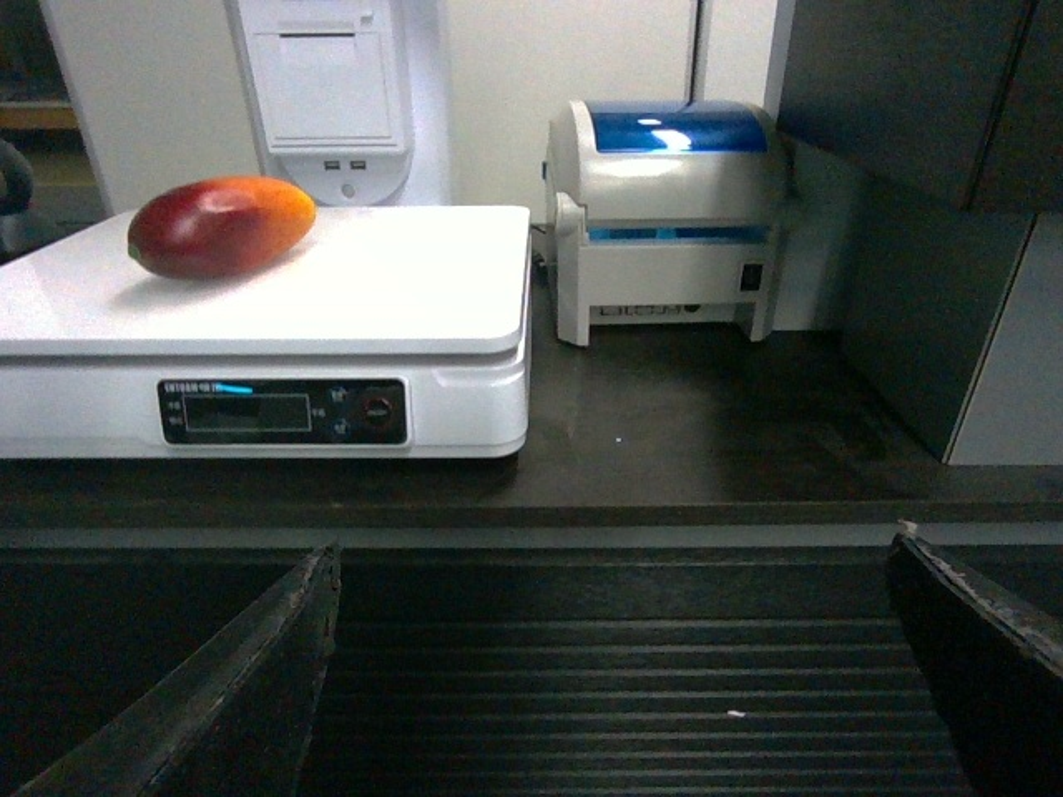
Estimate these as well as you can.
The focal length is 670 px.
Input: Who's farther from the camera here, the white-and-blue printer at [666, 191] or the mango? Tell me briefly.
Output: The white-and-blue printer sits farther back.
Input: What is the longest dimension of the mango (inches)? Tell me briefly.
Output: It's 4.2 inches long.
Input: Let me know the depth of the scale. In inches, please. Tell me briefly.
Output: It's about 13.7 inches away.
